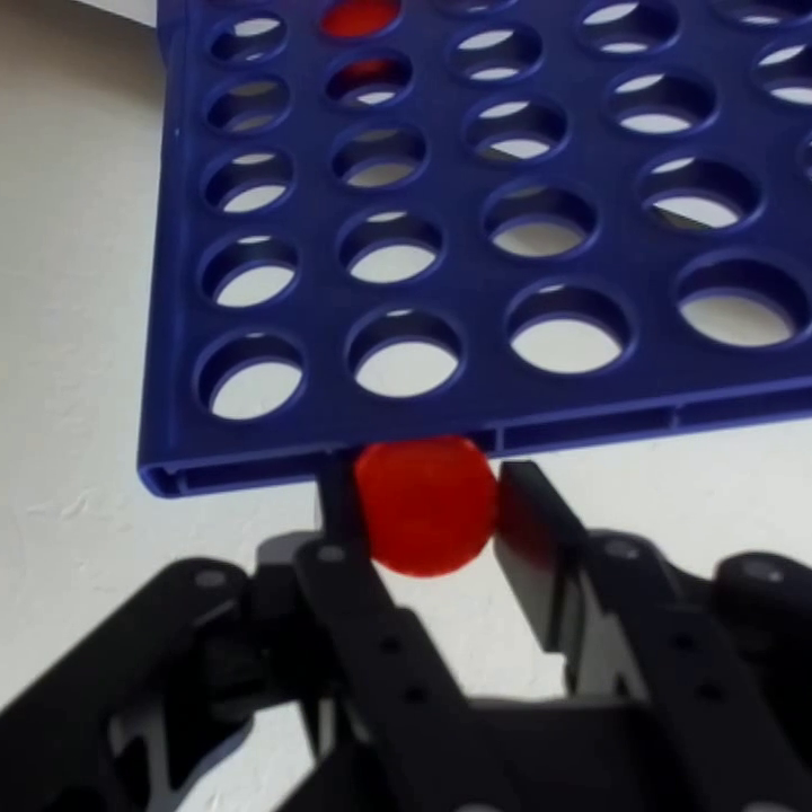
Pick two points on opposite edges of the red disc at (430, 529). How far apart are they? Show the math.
Physical span ~ 2.7 cm
Opposite edges: (421, 440), (436, 577)
Span in the image = sqrt((436 - 421)**2 + (577 - 440)**2) = 138 px
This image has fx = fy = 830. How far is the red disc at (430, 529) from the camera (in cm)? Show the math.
Depth = focal length * physical span / span in the image = 830 * 2.7 / 138 = 16.2 cm
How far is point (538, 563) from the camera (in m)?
0.14
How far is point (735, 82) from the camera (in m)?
0.20
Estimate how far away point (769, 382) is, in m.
0.16
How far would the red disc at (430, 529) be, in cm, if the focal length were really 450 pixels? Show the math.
Depth = focal length * physical span / span in the image = 450 * 2.7 / 138 = 8.8 cm
